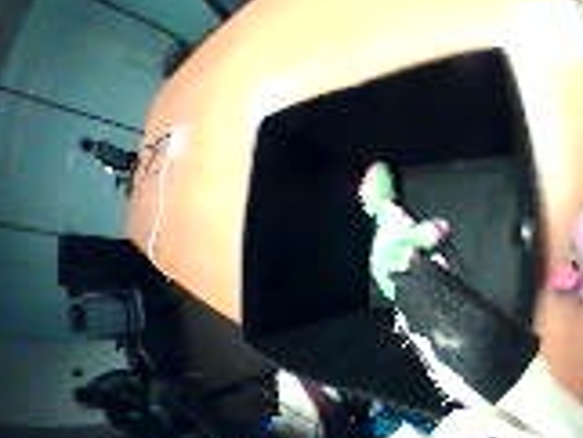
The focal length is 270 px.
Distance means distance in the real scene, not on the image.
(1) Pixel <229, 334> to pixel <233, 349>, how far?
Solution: 5.0 inches
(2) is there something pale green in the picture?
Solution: yes, there is.
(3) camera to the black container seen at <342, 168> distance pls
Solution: 17.6 inches
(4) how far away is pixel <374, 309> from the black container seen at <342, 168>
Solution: 10.3 inches
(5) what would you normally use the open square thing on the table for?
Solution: it's normally used for holding or storing things.
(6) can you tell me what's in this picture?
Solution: a blurry wrist-camera view of a black bin on a light orange-tan table, with a pale green object and a dark gripper part over the bin, and a cluttered floor off to the side.
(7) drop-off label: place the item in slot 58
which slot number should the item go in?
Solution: it should go in slot 58.
